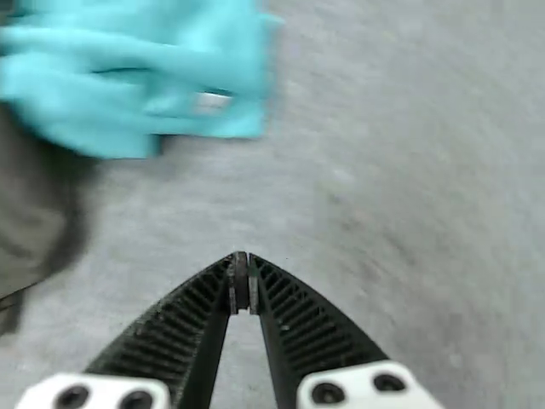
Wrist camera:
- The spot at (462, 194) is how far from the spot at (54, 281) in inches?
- Approximately 10.1 inches.
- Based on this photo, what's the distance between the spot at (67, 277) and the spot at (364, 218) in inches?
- Approximately 7.1 inches.
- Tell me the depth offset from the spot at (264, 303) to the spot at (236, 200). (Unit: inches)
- Approximately 5.1 inches.
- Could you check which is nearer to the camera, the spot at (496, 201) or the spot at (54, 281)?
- The spot at (54, 281).
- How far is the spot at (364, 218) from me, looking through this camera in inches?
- Approximately 9.7 inches.
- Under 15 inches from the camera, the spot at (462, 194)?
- Yes.
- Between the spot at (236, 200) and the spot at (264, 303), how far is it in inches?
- Approximately 5.3 inches.
